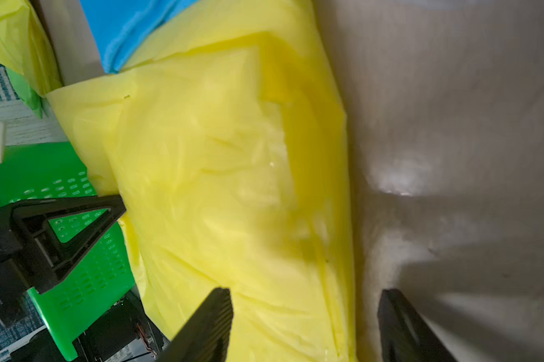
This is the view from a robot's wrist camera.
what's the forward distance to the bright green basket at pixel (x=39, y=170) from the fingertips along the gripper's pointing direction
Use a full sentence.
Measured along the approach axis, the fingertips are short of the bright green basket at pixel (x=39, y=170) by 198 mm.
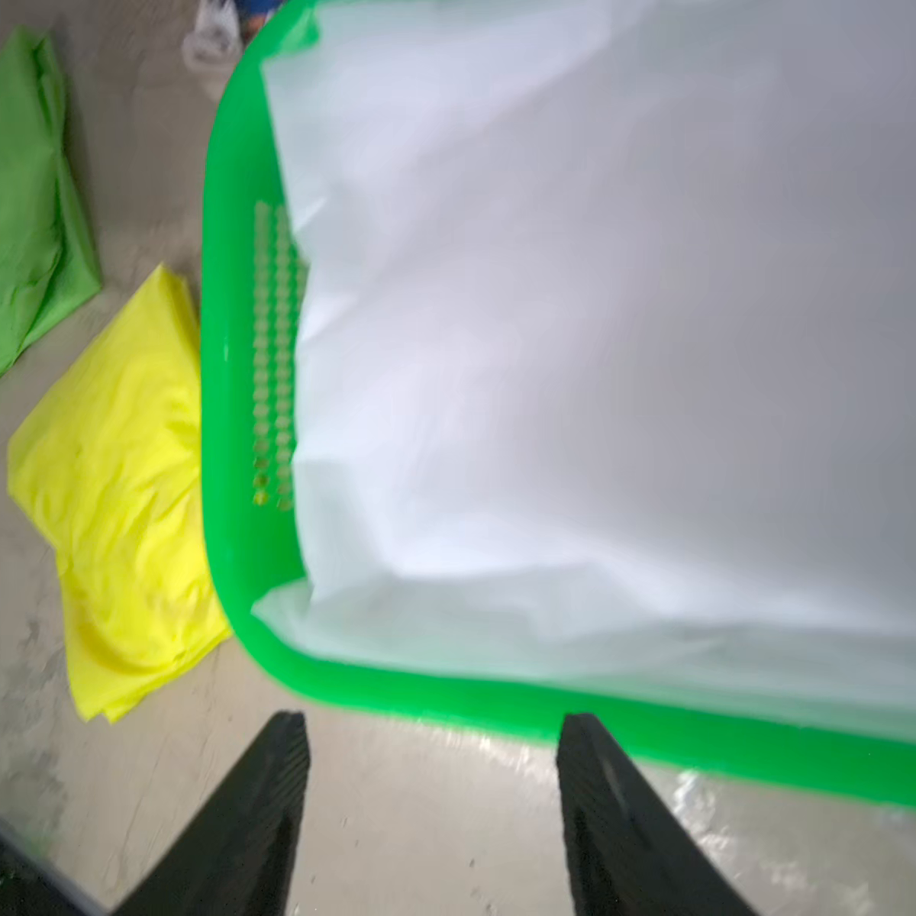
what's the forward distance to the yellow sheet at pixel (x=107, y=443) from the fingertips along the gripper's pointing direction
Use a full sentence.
Measured along the approach axis, the fingertips are short of the yellow sheet at pixel (x=107, y=443) by 255 mm.
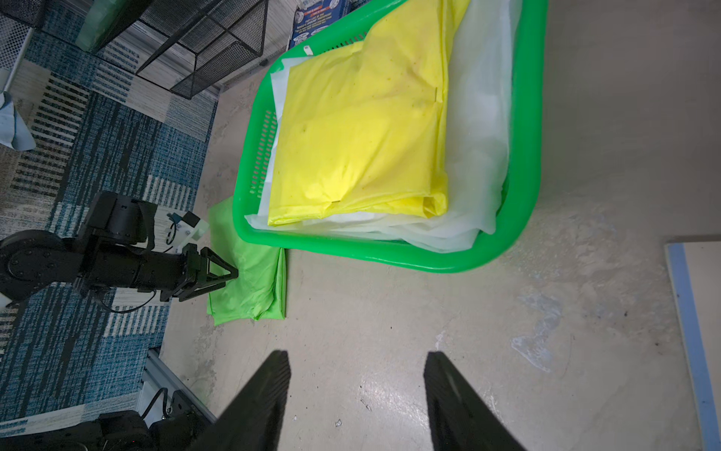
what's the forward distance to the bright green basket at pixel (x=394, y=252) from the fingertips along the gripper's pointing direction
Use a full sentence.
Measured along the approach axis, the fingertips are short of the bright green basket at pixel (x=394, y=252) by 116 mm.
